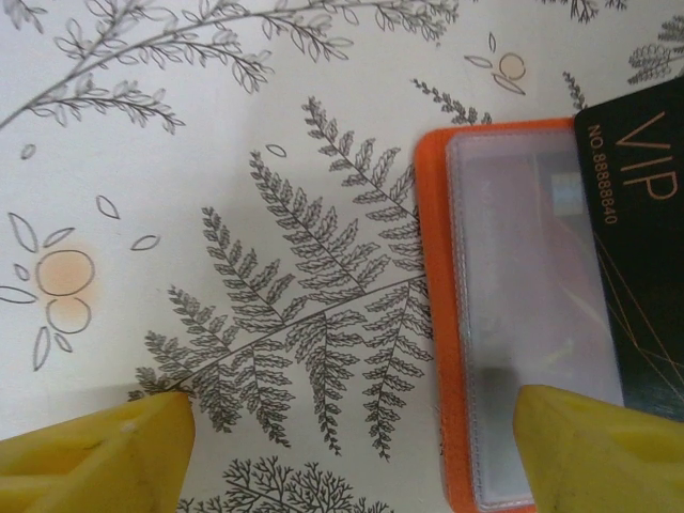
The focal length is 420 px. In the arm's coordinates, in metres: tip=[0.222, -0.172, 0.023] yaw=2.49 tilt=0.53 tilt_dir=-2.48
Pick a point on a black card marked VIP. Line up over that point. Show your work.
Black card marked VIP: at (641, 246)
Spot straight below the gripper: (346, 396)
Offset right in the image ≈ 0.068 m
Offset up in the image ≈ 0.036 m
Image right, in the arm's axes = (cos(yaw), sin(yaw)) = (cos(2.49), sin(2.49)) = (-0.795, 0.606)
Image up, in the arm's axes = (-sin(yaw), cos(yaw)) = (-0.606, -0.795)
Move = offset right × image right + offset up × image up = 0.068 × (-0.795, 0.606) + 0.036 × (-0.606, -0.795) = (-0.076, 0.013) m
Target = tip + move = (0.222, -0.172) + (-0.076, 0.013) = (0.146, -0.159) m
Length of the move = √((-0.076)² + 0.013²) = 0.077 m
Lined up before moving (within 0.02 m)? 0.077 ≥ 0.02, so no
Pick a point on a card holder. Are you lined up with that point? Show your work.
Card holder: at (436, 321)
Spot straight below the gripper: (346, 396)
Offset right in the image ≈ 0.022 m
Offset up in the image ≈ 0.018 m
Image right, in the arm's axes = (cos(yaw), sin(yaw)) = (cos(2.49), sin(2.49)) = (-0.795, 0.606)
Image up, in the arm's axes = (-sin(yaw), cos(yaw)) = (-0.606, -0.795)
Move = offset right × image right + offset up × image up = 0.022 × (-0.795, 0.606) + 0.018 × (-0.606, -0.795) = (-0.028, -0.001) m
Target = tip + move = (0.222, -0.172) + (-0.028, -0.001) = (0.194, -0.173) m
Length of the move = √((-0.028)² + (-0.001)²) = 0.028 m
Lined up (within 0.02 m)? 0.028 ≥ 0.02, so no
